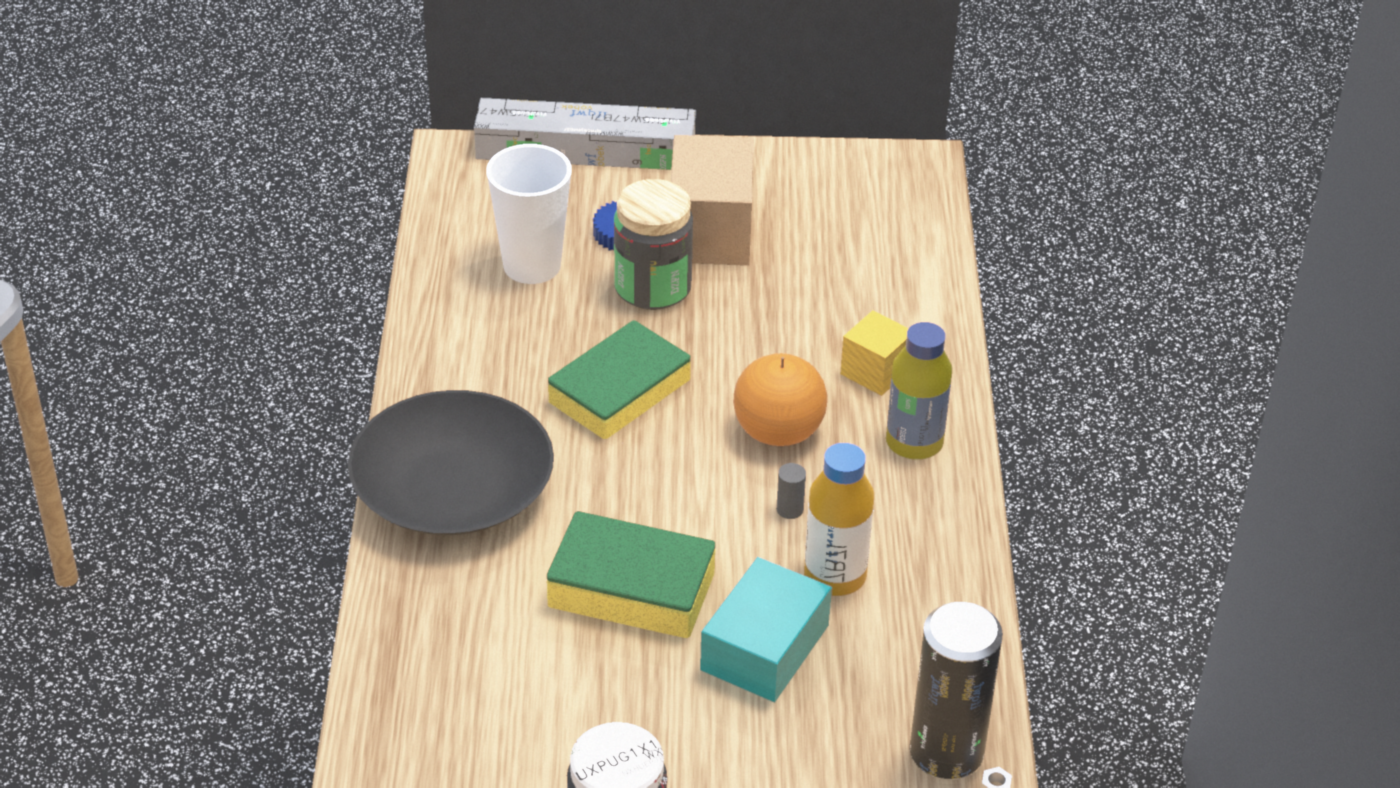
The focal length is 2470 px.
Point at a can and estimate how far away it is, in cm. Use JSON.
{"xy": [955, 690], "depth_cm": 166.6}
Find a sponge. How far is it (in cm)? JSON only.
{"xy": [631, 574], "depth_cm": 182.6}
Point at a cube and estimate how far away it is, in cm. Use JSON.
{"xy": [872, 351], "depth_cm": 200.4}
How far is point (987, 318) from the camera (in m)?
3.490
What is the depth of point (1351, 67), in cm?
222.7
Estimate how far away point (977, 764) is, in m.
1.732
